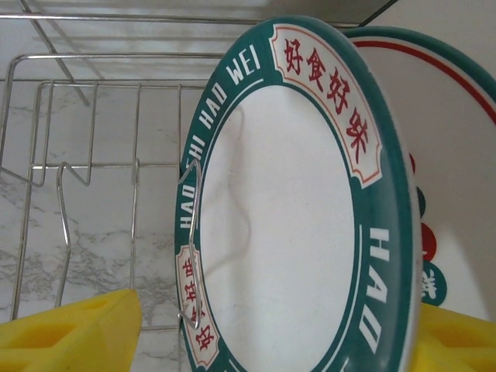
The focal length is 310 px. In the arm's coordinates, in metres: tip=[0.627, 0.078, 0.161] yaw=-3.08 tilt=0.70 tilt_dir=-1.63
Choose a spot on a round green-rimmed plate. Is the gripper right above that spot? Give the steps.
Round green-rimmed plate: pixel (294, 232)
Where the gripper would land: (237, 292)
Gap right in the image ~ 0.021 m
Gap up in the image ~ 0.026 m
Image right, in the arm's axes = (cos(yaw), sin(yaw)) = (cos(-3.08), sin(-3.08)) = (-0.998, -0.062)
Image up, in the arm's axes = (-sin(yaw), cos(yaw)) = (0.062, -0.998)
Move = gap right * image right + gap up * image up = 0.021 * (-0.998, -0.062) + 0.026 * (0.062, -0.998) = (-0.019, -0.027) m
New position = tip + move = (0.627, 0.078) + (-0.019, -0.027) = (0.608, 0.051) m
Length of the move = sqrt((-0.019)**2 + (-0.027)**2) = 0.033 m
Lined up (within 0.02 m)? 0.033 >= 0.02, so no
